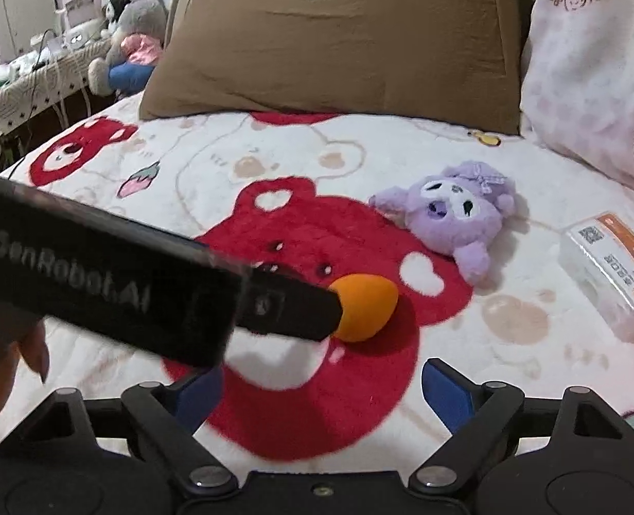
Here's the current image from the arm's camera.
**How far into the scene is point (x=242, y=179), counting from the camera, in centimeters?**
about 40.3 centimeters

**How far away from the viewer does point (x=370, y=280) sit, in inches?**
about 9.1 inches

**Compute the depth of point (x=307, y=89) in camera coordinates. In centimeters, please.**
about 46.3 centimeters

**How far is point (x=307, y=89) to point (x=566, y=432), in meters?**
about 0.480 meters

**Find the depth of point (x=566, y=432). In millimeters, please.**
about 58 millimeters

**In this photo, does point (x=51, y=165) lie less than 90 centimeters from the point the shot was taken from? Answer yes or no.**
yes

